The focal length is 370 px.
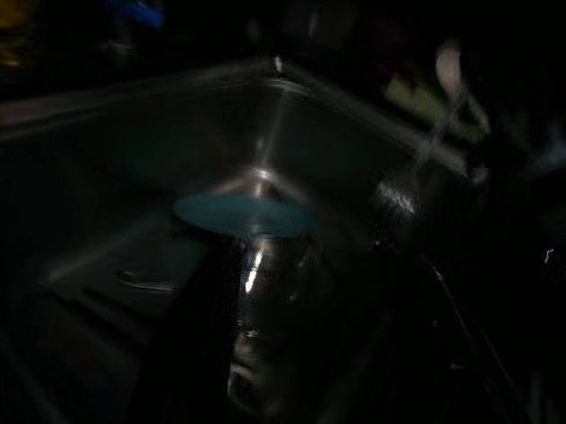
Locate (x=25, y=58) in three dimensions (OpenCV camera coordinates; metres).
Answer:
(-0.255, -0.152, 0.360)

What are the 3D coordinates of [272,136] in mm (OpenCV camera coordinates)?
(-18, -124, 602)

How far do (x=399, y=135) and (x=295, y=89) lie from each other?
0.176 m

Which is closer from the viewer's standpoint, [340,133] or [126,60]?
[126,60]

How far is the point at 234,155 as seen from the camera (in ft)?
1.891

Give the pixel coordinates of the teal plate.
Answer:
[244, 215]

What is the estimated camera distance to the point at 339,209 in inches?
22.95

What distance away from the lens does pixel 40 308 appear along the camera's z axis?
39.3 cm

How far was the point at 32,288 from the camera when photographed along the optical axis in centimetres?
39.8

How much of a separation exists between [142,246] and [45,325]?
144 millimetres

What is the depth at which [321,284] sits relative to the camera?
19.33 inches

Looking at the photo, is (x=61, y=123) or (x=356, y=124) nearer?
(x=61, y=123)

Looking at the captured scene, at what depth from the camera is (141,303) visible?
1.425ft

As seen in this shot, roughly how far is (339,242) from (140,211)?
28.8 centimetres

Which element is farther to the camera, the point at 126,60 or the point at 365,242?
the point at 365,242

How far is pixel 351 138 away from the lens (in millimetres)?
531

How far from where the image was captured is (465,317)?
7.7 centimetres

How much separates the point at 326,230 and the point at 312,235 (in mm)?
26
